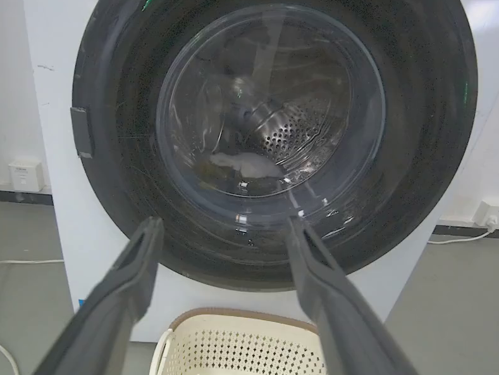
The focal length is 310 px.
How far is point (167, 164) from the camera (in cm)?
45.5
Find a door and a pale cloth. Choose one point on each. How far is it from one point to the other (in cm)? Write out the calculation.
Door: pixel (116, 196), depth ≈ 42.7 cm
Pale cloth: pixel (246, 166), depth ≈ 48.5 cm
Offset in the image plane ≈ 18.9 cm
Depth offset = 48.5 - 42.7 = 5.8 cm
Total distance = √(offset in the image plane² + depth offset²) = √(18.9² + 5.8²) = 19.8 cm
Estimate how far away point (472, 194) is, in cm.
109.8
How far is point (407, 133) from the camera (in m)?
0.391
